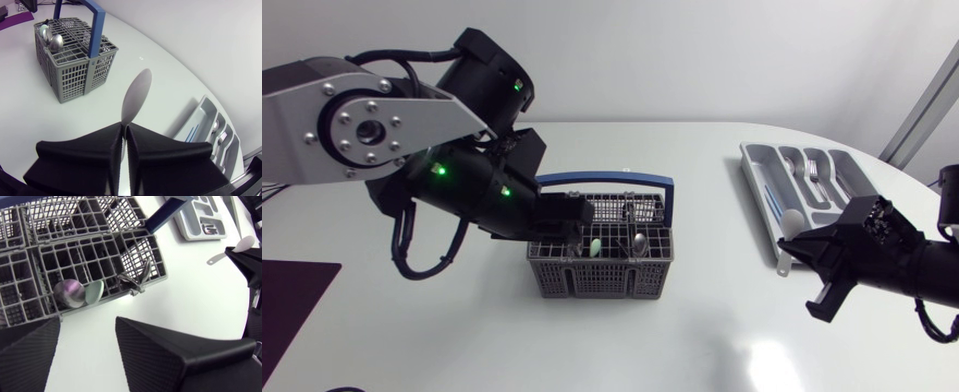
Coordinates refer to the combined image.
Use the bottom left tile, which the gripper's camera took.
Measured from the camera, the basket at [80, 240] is 0.181 meters away.
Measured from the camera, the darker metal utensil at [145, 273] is 0.199 meters away.
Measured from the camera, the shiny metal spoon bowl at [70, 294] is 0.146 meters away.
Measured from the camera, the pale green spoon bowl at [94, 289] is 0.173 meters away.
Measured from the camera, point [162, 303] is 0.391 meters away.
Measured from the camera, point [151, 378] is 0.069 meters away.
